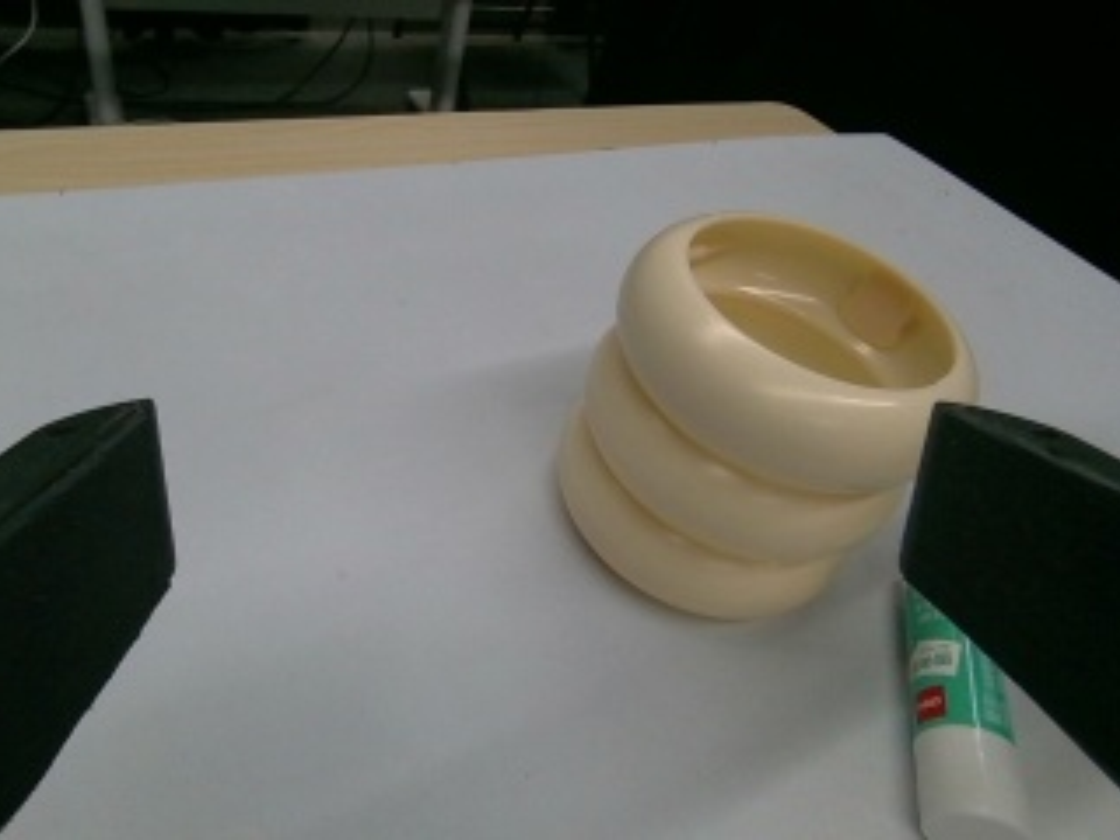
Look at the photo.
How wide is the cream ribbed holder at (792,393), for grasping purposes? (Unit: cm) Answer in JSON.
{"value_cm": 9.4}
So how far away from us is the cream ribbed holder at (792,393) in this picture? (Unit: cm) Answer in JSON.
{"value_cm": 18.5}
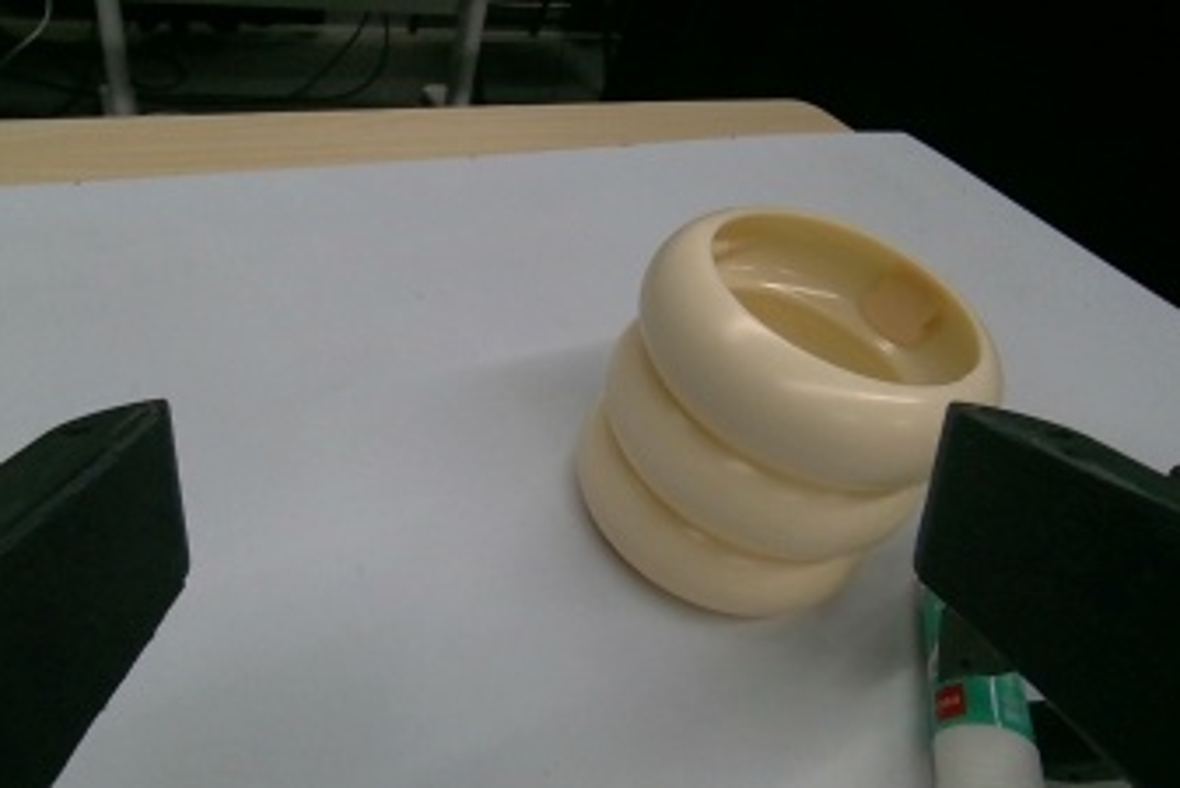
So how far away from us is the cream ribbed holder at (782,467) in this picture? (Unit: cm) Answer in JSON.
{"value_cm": 19.5}
